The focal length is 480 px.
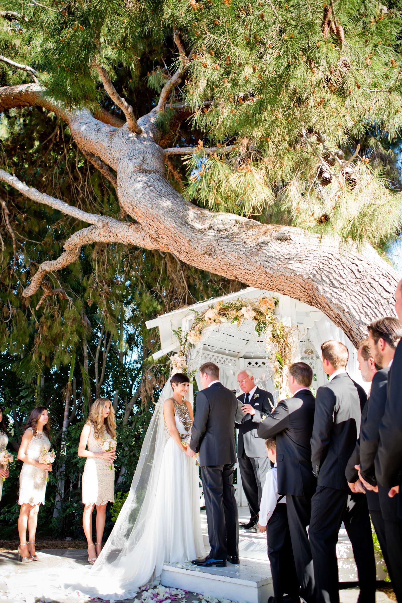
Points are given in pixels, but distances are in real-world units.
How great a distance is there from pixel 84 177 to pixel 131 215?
3.75 m

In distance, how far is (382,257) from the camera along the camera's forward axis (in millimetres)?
3914

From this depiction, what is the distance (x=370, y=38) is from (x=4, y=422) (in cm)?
589

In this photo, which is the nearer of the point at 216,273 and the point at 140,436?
the point at 216,273

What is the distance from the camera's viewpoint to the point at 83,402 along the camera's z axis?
9.93m

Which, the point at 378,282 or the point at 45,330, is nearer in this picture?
the point at 378,282

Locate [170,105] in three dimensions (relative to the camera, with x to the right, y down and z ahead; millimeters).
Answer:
(-366, -2350, 5766)

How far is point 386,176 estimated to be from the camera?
4.46m

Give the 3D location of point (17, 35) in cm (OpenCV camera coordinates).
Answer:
(-198, -286, 517)

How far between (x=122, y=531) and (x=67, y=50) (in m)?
4.37

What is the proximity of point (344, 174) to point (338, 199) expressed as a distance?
1.33ft

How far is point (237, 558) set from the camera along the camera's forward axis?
14.2ft

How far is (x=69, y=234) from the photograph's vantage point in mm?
8133

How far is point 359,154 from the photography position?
17.8ft

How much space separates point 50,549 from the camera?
6.47 meters

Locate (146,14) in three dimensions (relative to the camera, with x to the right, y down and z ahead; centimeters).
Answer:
(-47, -247, 414)

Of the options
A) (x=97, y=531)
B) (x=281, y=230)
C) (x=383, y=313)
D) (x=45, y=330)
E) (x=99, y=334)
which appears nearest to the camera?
(x=383, y=313)

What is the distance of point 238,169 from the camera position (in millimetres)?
3738

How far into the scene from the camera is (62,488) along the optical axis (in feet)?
29.1

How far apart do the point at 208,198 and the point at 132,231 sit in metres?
1.10

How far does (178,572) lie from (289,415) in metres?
1.87

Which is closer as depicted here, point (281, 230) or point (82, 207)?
point (281, 230)

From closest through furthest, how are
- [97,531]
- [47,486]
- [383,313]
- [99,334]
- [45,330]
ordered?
[383,313], [97,531], [45,330], [47,486], [99,334]
